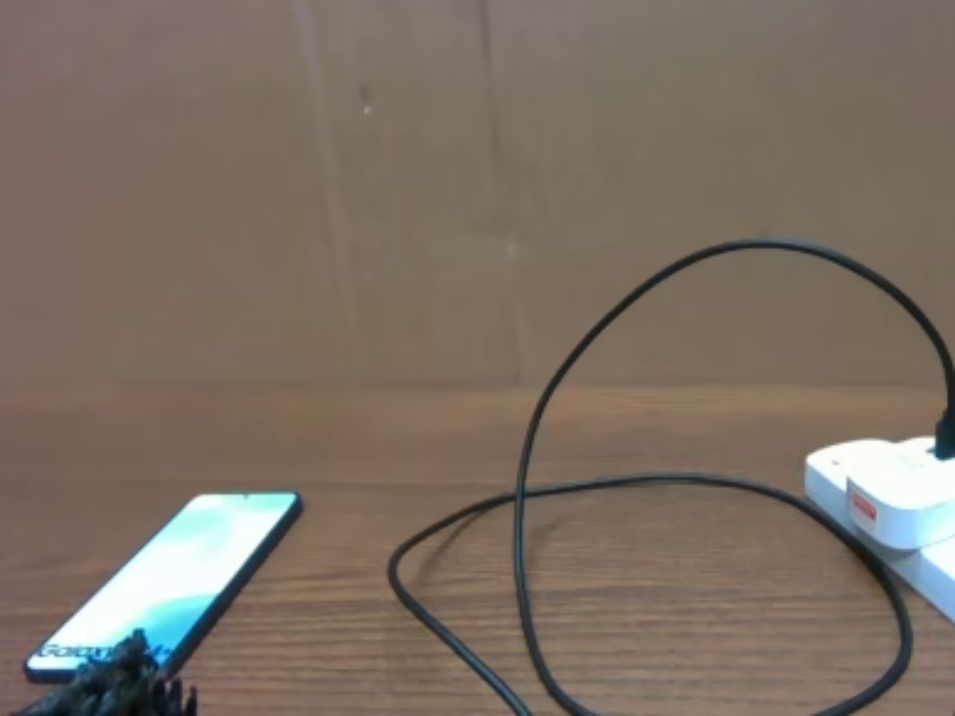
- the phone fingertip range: 39.6 cm
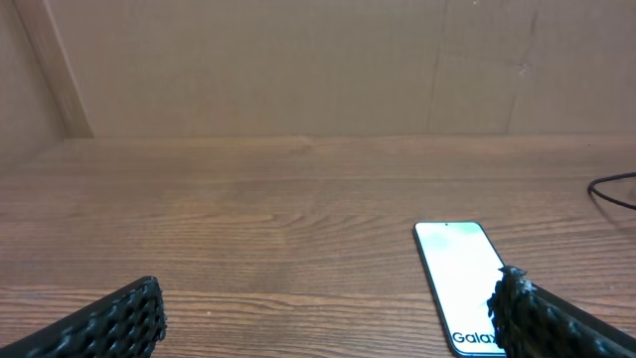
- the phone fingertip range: 26.7 cm
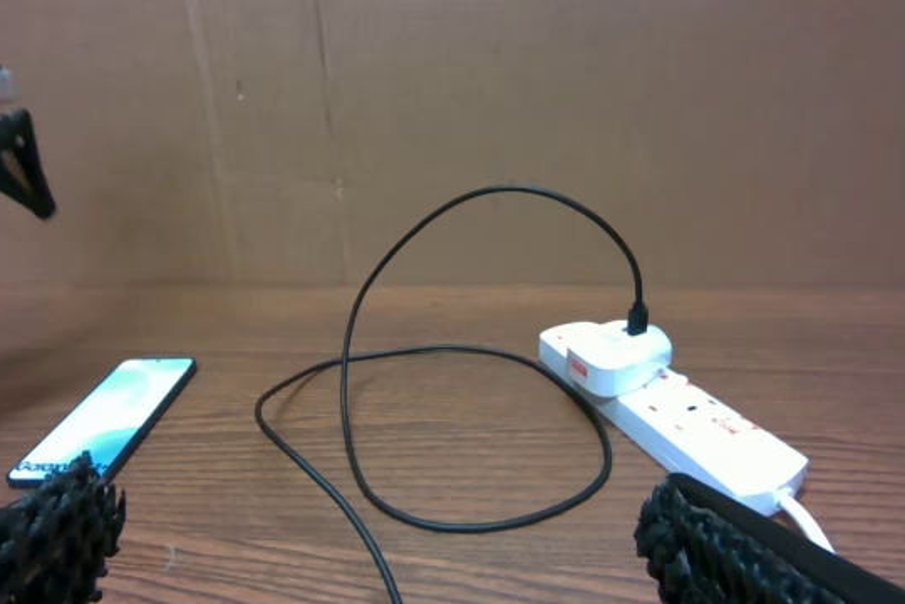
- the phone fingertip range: 39.6 cm
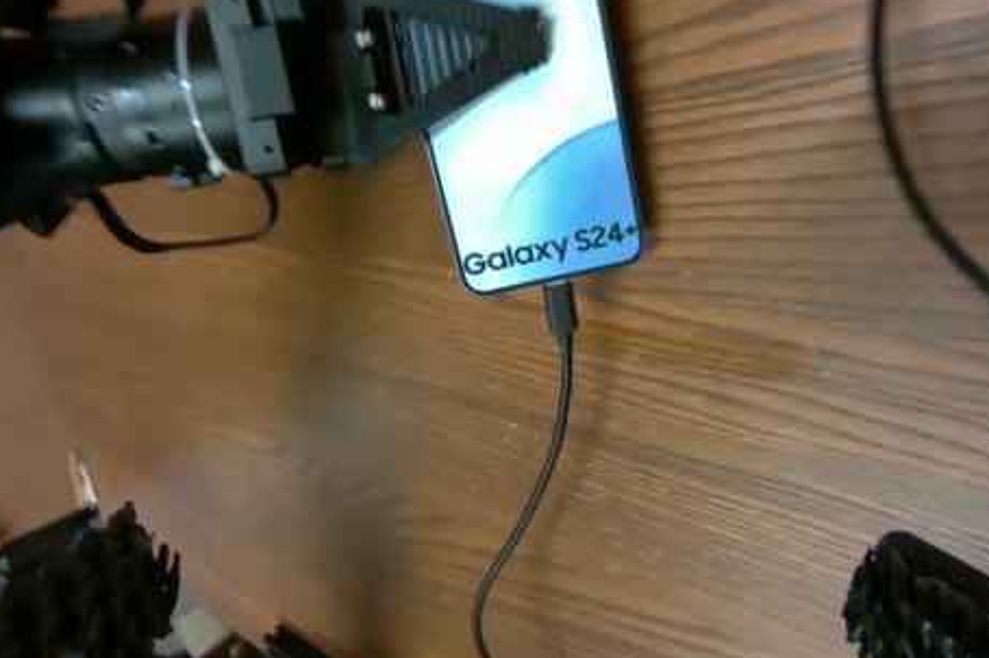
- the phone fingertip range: 19.7 cm
